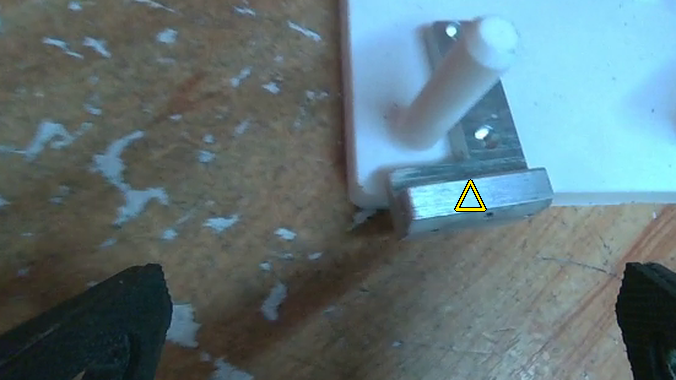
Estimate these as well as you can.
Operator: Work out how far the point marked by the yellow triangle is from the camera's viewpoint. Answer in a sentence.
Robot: The point marked by the yellow triangle is at a depth of 13.0 centimetres.
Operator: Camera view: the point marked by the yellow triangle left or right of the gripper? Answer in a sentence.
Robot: For alignment with the point marked by the yellow triangle, the direction of travel is right.
